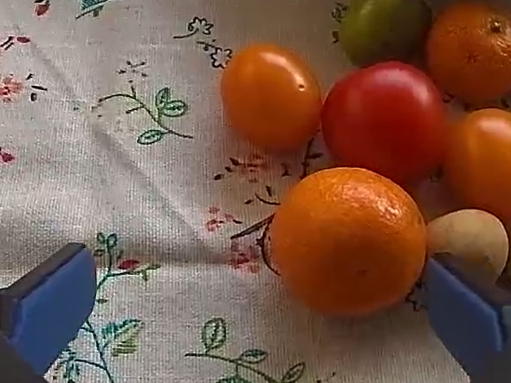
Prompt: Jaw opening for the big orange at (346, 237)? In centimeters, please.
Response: My estimate is 4.3 centimeters.

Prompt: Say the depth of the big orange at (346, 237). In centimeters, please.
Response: Its depth is about 16.4 centimeters.

